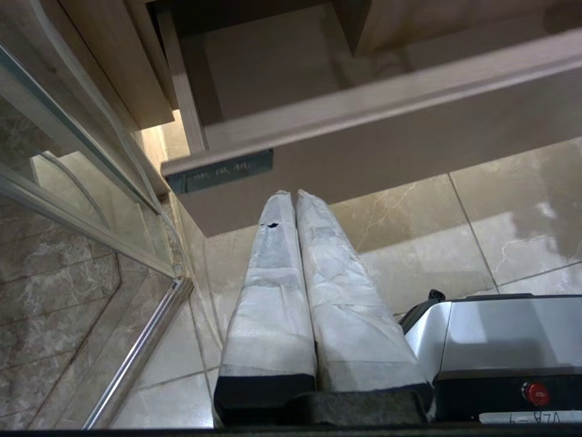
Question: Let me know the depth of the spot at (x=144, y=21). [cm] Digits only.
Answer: 41.0

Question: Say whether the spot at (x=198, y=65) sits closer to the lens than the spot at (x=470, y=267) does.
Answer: yes

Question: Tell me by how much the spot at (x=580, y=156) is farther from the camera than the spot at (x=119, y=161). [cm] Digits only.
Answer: 37.8

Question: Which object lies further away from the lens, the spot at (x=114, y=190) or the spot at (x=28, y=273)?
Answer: spot at (x=28, y=273)

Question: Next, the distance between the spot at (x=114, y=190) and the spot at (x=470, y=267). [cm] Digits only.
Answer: 66.8

